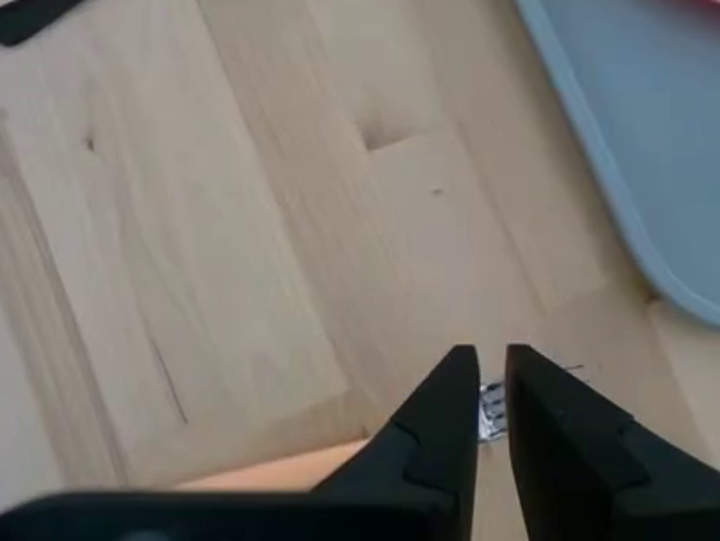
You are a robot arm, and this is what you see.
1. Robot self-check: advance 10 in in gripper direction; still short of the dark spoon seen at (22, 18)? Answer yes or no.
no
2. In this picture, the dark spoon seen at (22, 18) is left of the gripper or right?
left
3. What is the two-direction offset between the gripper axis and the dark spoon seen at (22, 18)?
left by 7.8 in; up by 2.8 in
